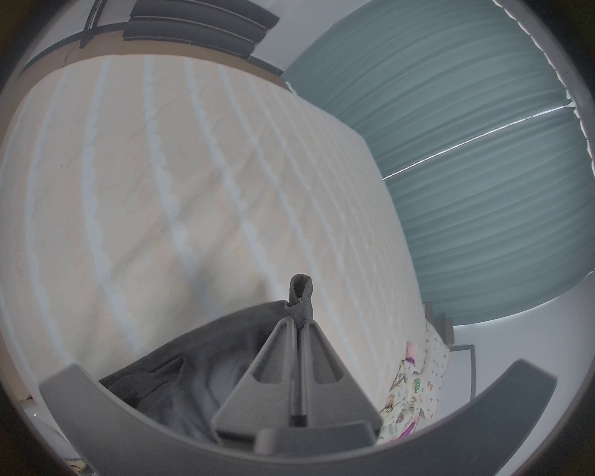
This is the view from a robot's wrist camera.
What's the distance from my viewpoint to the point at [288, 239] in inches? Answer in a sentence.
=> It's about 9.2 inches away.
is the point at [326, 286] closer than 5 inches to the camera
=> no
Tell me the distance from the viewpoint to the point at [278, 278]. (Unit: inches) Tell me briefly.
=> Roughly 8.1 inches from the viewpoint.
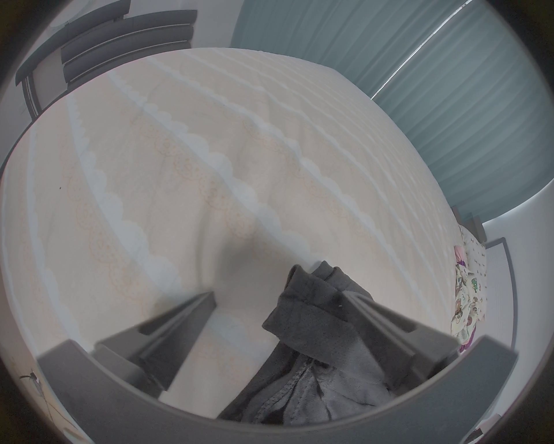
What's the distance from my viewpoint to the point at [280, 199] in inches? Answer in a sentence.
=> It's about 4.7 inches away.
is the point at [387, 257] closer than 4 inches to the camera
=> no
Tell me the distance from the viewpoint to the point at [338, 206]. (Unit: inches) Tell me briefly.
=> Roughly 5.7 inches from the viewpoint.
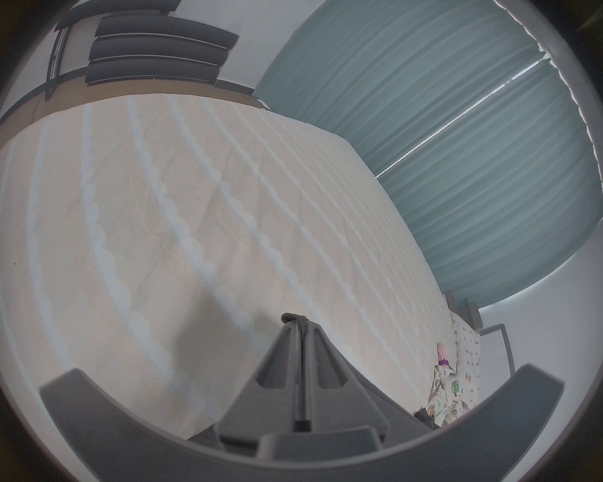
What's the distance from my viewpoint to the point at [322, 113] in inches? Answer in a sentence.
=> It's about 49.1 inches away.
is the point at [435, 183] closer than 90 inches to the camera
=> yes
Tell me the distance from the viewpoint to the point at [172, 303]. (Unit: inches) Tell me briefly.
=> Roughly 4.4 inches from the viewpoint.
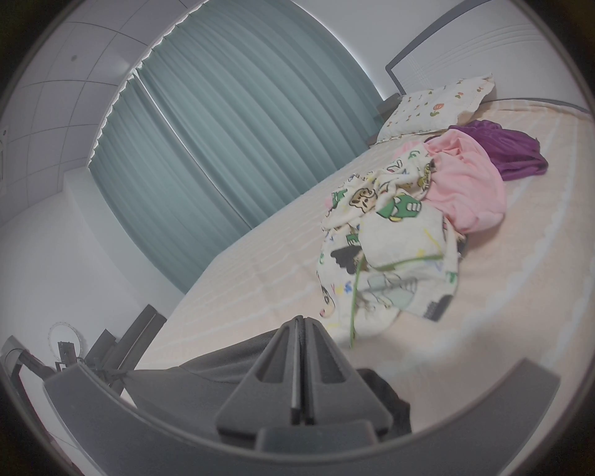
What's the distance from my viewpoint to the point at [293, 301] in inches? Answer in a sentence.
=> It's about 10.0 inches away.
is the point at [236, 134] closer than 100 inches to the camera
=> yes
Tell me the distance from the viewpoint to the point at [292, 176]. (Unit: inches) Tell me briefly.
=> Roughly 52.3 inches from the viewpoint.
